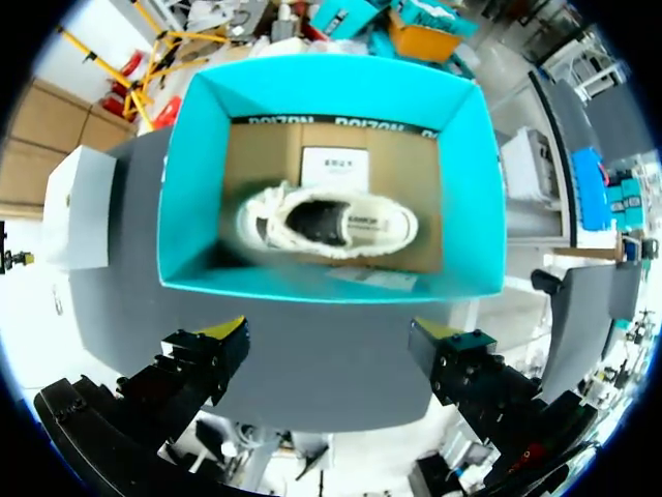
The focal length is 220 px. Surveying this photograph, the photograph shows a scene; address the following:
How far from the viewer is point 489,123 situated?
193 mm

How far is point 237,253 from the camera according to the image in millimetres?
342

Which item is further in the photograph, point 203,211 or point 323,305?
point 323,305

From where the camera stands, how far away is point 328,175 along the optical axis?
1.137ft

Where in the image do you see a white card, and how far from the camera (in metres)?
(333, 169), 0.346 metres

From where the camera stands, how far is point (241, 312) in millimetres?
350

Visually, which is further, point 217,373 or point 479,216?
point 479,216

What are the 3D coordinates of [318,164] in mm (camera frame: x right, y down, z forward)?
(-20, -134, 346)

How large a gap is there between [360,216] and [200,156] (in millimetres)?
253

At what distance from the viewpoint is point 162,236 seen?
19.6 centimetres

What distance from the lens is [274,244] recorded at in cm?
28.9

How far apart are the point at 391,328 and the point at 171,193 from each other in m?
0.390

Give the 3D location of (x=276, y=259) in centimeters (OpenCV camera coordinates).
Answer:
(-8.6, 2.2, 34.5)

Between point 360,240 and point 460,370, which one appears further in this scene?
point 360,240

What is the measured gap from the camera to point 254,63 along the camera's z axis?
0.199m

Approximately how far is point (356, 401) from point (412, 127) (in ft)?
1.718

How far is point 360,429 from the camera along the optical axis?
0.357 meters

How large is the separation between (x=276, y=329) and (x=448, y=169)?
1.315ft
